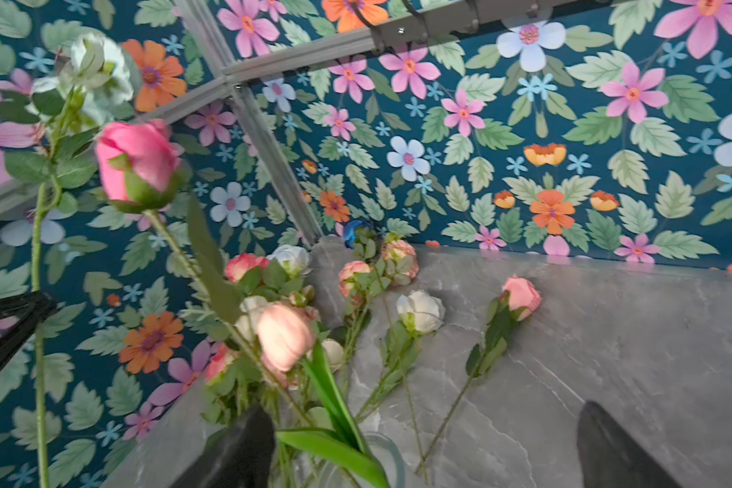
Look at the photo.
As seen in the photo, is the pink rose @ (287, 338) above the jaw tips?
yes
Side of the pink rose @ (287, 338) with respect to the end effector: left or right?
left
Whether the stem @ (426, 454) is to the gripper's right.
yes
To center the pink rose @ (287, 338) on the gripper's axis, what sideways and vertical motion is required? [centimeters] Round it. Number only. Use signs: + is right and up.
-8, -10
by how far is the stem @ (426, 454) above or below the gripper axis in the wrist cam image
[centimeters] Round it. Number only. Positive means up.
-37
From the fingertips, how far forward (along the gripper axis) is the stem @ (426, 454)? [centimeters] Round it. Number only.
22
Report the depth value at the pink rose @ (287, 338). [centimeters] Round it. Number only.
25
